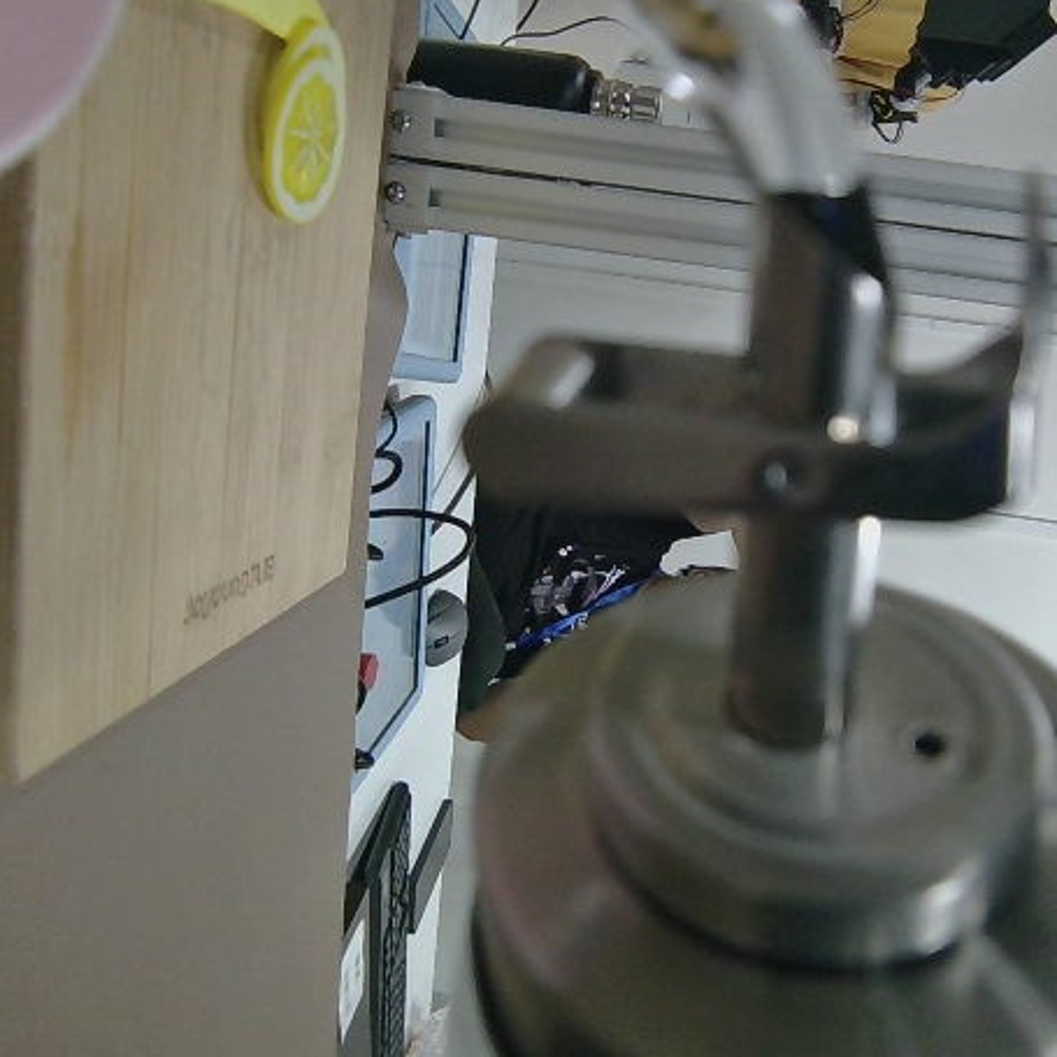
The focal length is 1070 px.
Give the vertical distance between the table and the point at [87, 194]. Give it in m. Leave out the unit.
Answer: 0.015
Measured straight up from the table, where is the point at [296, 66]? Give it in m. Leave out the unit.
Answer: 0.025
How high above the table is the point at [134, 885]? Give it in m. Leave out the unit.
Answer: 0.000
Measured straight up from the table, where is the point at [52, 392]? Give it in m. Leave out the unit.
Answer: 0.016
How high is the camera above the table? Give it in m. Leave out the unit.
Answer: 0.187
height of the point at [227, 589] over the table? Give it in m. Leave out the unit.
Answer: 0.016
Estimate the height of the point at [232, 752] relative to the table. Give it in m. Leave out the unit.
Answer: 0.000
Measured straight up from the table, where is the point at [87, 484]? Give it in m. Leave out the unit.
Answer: 0.016
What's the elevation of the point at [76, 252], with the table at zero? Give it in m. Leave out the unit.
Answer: 0.015
